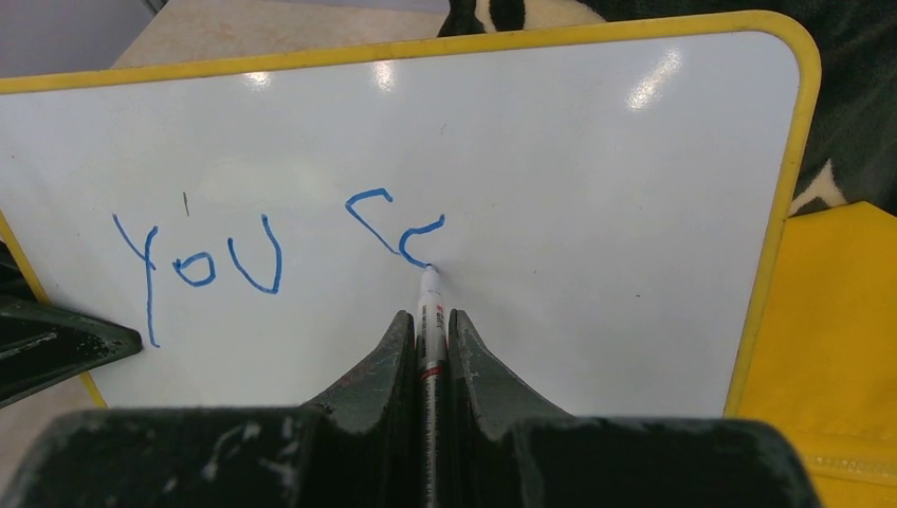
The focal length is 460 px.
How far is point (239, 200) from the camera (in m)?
0.198
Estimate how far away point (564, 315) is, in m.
0.201
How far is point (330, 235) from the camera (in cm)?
20.0
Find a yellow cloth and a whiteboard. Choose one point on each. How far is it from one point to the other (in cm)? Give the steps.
Yellow cloth: pixel (820, 386), depth: about 26.9 cm
Whiteboard: pixel (559, 168), depth: about 17.4 cm
Gap across the image: about 21.0 cm
Depth gap = 26.9 - 17.4 = 9.5 cm
Total distance = sqrt(gap across the image^2 + depth gap^2) = sqrt(21.0^2 + 9.5^2) = 23.0 cm
